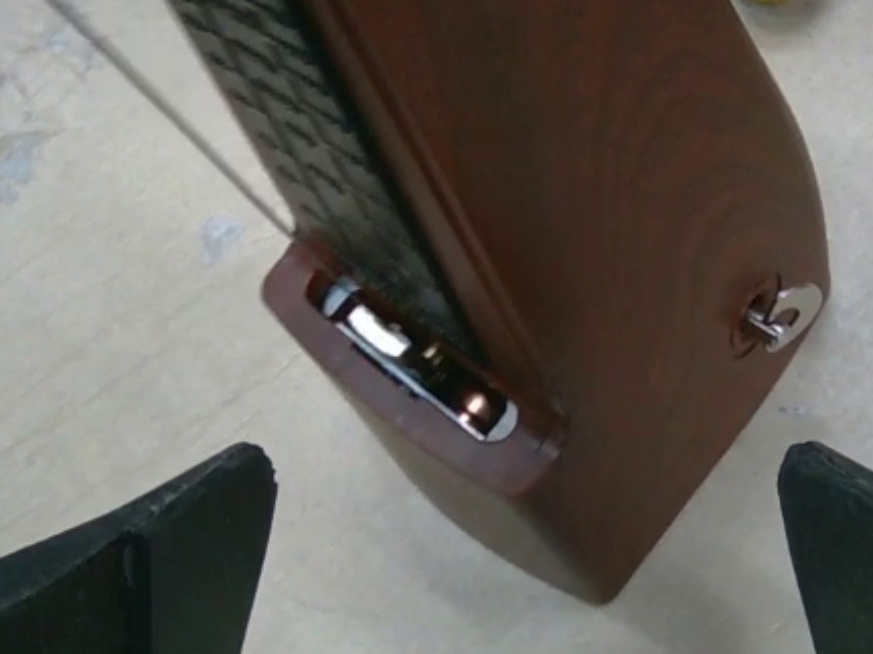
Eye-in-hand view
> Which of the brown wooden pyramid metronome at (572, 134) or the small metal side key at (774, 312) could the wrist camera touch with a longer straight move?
The small metal side key.
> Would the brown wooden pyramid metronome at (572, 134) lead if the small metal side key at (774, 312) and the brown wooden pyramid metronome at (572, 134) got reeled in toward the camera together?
Yes.
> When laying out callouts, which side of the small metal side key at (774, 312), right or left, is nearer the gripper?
Left.
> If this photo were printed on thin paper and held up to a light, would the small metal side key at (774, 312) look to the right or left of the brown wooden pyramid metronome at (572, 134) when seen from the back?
Left.
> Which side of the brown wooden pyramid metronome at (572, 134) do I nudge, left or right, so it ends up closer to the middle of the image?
Right.
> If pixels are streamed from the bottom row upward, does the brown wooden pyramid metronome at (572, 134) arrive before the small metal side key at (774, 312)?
No.
